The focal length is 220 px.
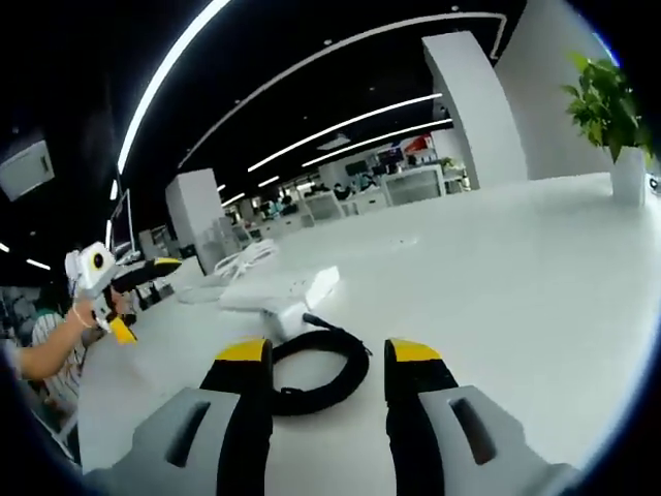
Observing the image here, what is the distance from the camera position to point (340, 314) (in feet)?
0.791

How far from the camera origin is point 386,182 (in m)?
1.483

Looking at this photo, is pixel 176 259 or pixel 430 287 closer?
pixel 430 287

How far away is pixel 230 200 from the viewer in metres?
4.806

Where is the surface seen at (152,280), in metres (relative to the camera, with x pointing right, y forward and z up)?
(-0.288, 0.267, -0.054)

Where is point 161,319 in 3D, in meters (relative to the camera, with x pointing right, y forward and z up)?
(-0.387, 0.374, -0.168)

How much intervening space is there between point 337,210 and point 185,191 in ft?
12.257

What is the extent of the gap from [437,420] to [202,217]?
16.938ft

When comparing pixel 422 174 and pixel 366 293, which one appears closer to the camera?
pixel 366 293

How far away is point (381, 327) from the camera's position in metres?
0.197

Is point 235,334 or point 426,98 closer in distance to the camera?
point 235,334

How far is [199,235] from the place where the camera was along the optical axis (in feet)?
13.733

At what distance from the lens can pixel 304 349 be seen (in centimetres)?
19.4

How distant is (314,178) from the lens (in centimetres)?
489.1

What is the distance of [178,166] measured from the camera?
370.0cm

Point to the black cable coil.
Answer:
[316, 370]

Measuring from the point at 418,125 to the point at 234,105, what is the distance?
13.176ft

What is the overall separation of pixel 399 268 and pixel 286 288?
0.168m
